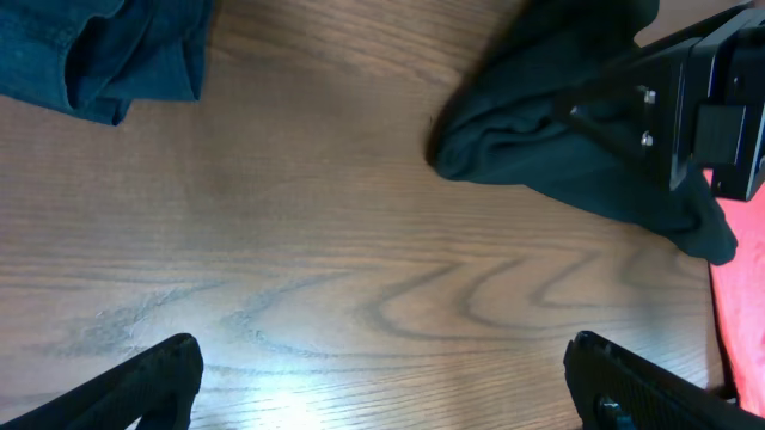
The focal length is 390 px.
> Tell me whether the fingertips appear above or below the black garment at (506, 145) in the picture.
below
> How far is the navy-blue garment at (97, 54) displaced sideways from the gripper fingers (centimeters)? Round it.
left: 18 centimeters
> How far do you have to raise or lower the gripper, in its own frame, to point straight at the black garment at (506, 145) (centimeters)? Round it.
down: 4 centimeters
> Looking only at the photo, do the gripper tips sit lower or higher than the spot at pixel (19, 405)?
higher
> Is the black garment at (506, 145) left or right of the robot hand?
right
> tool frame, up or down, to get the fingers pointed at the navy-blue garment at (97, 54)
up
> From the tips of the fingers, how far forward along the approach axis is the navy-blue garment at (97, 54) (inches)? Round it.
about 7 inches
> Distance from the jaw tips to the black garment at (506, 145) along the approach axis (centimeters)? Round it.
about 32 centimeters
